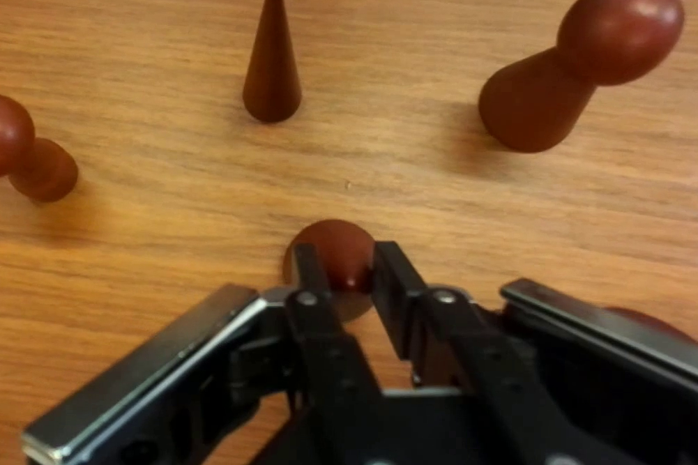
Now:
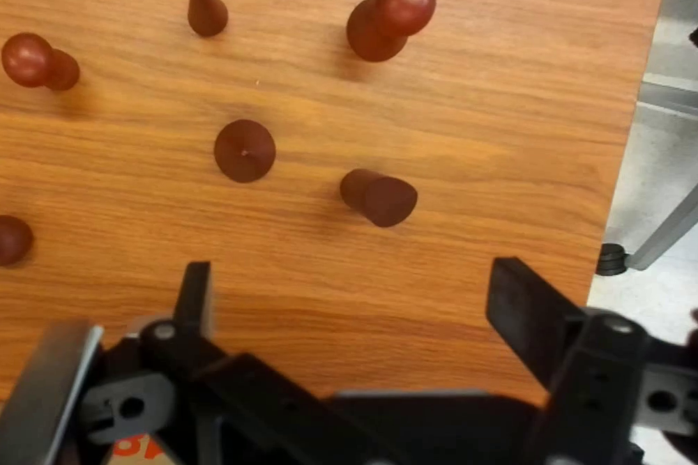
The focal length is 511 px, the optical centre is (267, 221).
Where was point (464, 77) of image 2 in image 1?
[674, 171]
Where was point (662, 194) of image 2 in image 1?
out of view
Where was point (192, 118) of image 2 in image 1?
[247, 241]
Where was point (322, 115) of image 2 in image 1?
[455, 233]
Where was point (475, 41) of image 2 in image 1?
[679, 120]
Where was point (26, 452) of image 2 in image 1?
on the gripper
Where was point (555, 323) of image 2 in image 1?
on the gripper
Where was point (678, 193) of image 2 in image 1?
out of view
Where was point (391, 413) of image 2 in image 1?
on the gripper
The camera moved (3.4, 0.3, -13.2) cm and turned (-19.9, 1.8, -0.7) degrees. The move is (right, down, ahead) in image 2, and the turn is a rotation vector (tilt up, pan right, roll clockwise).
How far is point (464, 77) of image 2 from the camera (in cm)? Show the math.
Match in image 1: (674, 171)
Lens distortion: small
Corrected for the turn = (674, 171) rotated by (19.9, -1.8, 0.7) degrees = (688, -13)
Shift in x = 688 - 464 = 224 px
Pixels from centre = 688 - 267 = 421 px
Depth = (focal length * move right - pixels from centre * move ahead) / shift = (511 * 3.4 - 421 * (-13.2)) / 224 = (1737.4 - (-5557.2)) / 224 = 7294.6 / 224 = 32.6 cm
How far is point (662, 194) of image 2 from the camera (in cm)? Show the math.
Match in image 1: out of view, so can't triangulate
Estimated depth ~ 106.0 cm
